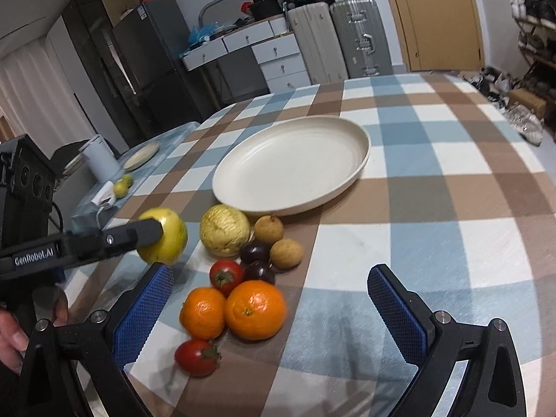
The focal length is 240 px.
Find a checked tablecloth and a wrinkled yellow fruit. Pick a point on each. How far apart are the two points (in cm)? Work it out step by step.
Checked tablecloth: at (452, 212), depth ~ 17.1 cm
Wrinkled yellow fruit: at (225, 229), depth ~ 20.7 cm
Gap across the image ~ 20.8 cm
Depth gap = 20.7 - 17.1 = 3.6 cm
Total distance = sqrt(gap across the image**2 + depth gap**2) = sqrt(20.8**2 + 3.6**2) = 21.1 cm
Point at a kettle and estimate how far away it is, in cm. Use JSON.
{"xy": [99, 160], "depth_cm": 98.9}
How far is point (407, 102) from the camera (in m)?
0.351
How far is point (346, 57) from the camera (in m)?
1.570
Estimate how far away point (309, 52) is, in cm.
164.3
